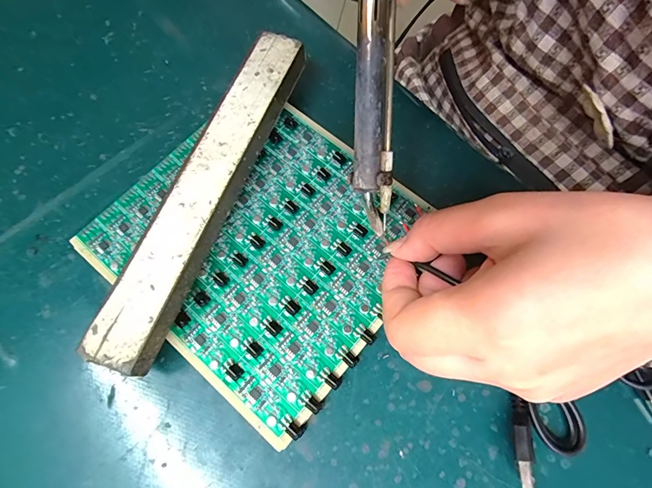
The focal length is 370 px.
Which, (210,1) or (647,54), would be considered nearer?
(647,54)

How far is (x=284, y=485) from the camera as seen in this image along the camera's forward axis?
0.552 ft

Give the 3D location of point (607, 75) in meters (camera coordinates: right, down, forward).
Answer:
(0.151, -0.090, 0.199)

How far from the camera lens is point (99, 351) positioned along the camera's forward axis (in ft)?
0.53

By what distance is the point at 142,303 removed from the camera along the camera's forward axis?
0.17 metres

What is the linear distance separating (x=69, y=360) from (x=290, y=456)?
0.12m

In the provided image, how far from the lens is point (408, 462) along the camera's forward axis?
0.562 ft

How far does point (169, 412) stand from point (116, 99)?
194 millimetres

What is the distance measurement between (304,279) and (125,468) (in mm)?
119

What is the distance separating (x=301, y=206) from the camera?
0.21m

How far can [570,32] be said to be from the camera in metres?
0.21

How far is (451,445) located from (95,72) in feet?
1.00

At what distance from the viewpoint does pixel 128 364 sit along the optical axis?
0.518ft

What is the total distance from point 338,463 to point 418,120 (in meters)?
0.19

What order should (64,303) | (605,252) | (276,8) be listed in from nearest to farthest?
(605,252), (64,303), (276,8)

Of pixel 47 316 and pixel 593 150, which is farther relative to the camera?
pixel 593 150

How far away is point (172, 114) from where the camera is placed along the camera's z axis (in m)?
0.23

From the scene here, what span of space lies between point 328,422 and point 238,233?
0.346ft

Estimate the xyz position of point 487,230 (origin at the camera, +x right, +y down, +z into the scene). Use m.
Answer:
(0.064, -0.005, 0.147)

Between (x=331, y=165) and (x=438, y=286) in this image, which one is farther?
(x=331, y=165)

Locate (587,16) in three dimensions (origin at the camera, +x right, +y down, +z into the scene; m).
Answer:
(0.135, -0.117, 0.192)

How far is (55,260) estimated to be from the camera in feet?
0.67

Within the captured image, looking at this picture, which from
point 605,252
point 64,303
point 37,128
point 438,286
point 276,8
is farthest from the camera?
point 276,8
